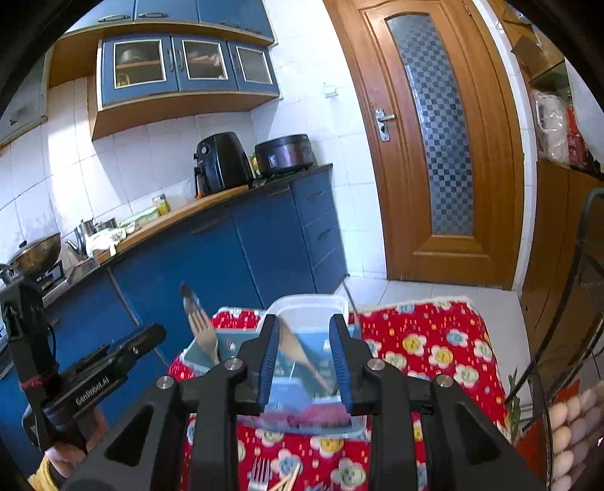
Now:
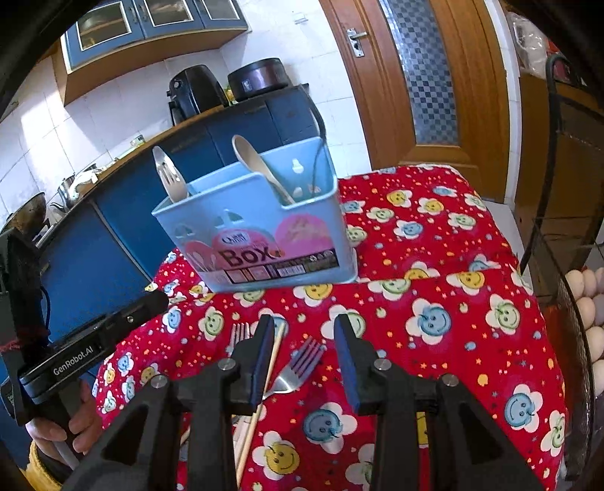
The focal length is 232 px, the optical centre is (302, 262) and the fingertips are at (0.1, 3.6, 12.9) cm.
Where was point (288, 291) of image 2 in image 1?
[305, 440]
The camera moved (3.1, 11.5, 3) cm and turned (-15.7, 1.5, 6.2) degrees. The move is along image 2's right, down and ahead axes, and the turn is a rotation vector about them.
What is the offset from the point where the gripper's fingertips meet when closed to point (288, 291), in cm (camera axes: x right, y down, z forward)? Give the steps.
In image 1: (305, 440)
Lens distortion: too large to triangulate
Estimated depth ~ 23.8 cm
Right of the camera = (x - centre x) * depth / focal length = (288 - 302) * 23.8 / 232 = -1.4 cm
Down from the camera = (y - centre y) * depth / focal length = (291 - 262) * 23.8 / 232 = 3.0 cm
From the fingertips = (right, down, depth) - fingertips = (-1.4, 3.0, 23.8) - (0.1, 3.6, 12.9) = (-1.5, -0.6, 10.9) cm
If I closed now, would that point be between the fingertips? no
